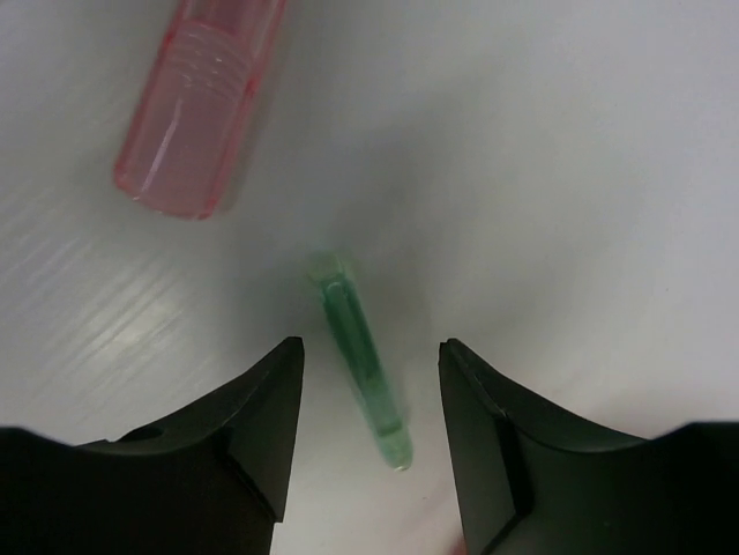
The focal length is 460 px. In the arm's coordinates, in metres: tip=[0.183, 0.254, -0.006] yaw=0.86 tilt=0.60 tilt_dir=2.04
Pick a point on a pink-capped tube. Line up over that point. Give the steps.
Pink-capped tube: pixel (178, 155)
Spot straight below the gripper: (363, 338)
Error right in the picture: about -0.051 m
Error up in the picture: about 0.061 m
Picture right, in the arm's axes = (cos(yaw), sin(yaw)) = (cos(0.86), sin(0.86)) = (0.652, 0.758)
Picture up, in the arm's axes = (-sin(yaw), cos(yaw)) = (-0.758, 0.652)
Move = error right * picture right + error up * picture up = -0.051 * (0.652, 0.758) + 0.061 * (-0.758, 0.652) = (-0.079, 0.001) m
Target = tip + move = (0.183, 0.254) + (-0.079, 0.001) = (0.104, 0.255) m
Distance to move = sqrt((-0.079)^2 + 0.001^2) = 0.079 m
Lined up before the move (within 0.02 m)? 0.079 >= 0.02, so no
